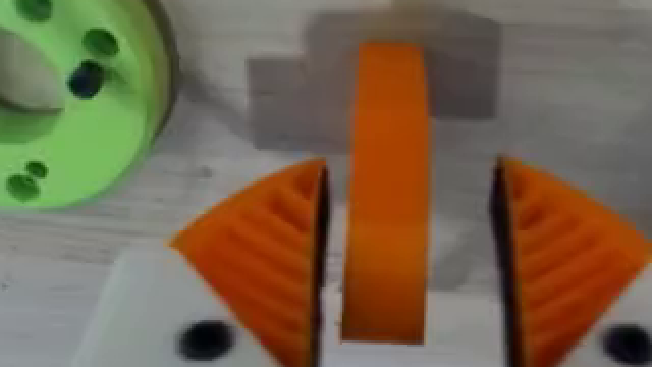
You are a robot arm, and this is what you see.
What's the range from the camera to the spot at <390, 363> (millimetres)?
299
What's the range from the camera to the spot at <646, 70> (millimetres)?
224
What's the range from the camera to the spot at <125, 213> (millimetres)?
266
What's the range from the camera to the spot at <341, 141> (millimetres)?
245
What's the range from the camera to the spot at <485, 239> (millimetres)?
263
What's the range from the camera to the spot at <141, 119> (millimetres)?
222
